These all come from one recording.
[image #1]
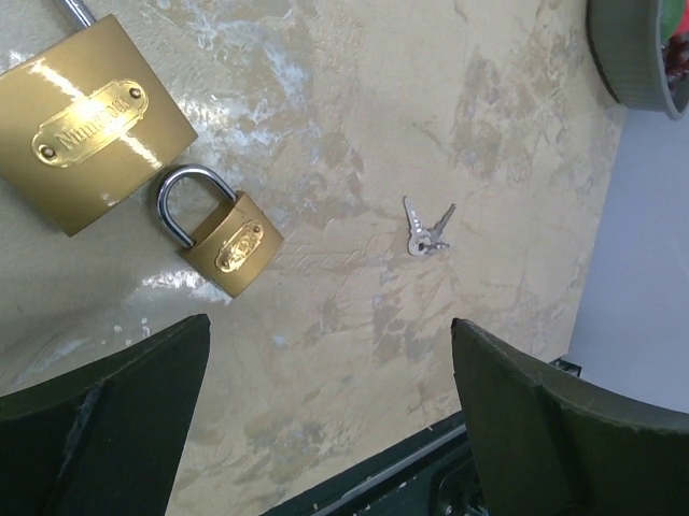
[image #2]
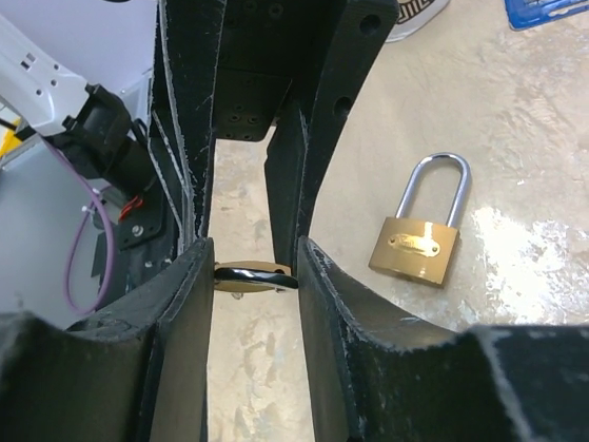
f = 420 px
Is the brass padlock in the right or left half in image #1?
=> left
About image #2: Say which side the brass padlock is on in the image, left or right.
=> right
